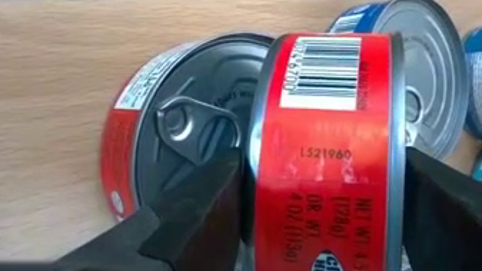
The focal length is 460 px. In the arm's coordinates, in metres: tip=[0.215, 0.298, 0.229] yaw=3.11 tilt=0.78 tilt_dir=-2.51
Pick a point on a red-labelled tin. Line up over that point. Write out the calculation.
Red-labelled tin: pixel (326, 179)
Where the gripper would land: (170, 153)
Offset right in the picture ≈ -0.010 m (measured in the arm's xy plane; from this camera angle, the point appears right of the landing spot)
Offset up in the picture ≈ -0.001 m
Picture right, in the arm's axes = (cos(yaw), sin(yaw)) = (cos(3.11), sin(3.11)) = (-1.000, 0.032)
Picture up, in the arm's axes = (-sin(yaw), cos(yaw)) = (-0.032, -1.000)
Move = offset right × picture right + offset up × picture up = -0.010 × (-1.000, 0.032) + (-0.001) × (-0.032, -1.000) = (0.010, 0.001) m
Target = tip + move = (0.215, 0.298) + (0.010, 0.001) = (0.225, 0.299) m
Length of the move = √(0.010² + 0.001²) = 0.010 m
Already lined up (within 0.02 m)? 0.010 < 0.02, so yes
